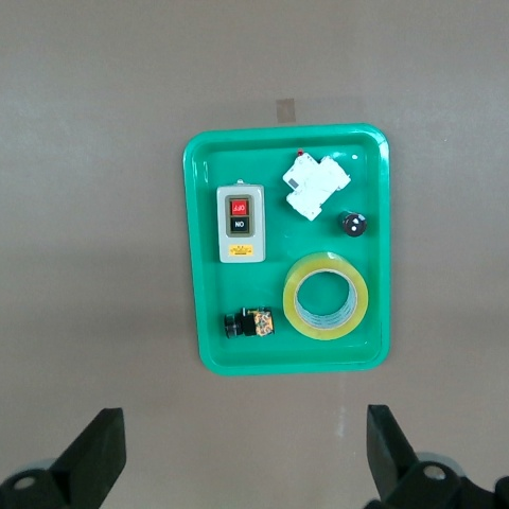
Would a leftward sideways sweep of the gripper, in the camera's view, be the direction that could clip the tape?
=> No
Is the left half of the image free of the tape?
=> Yes
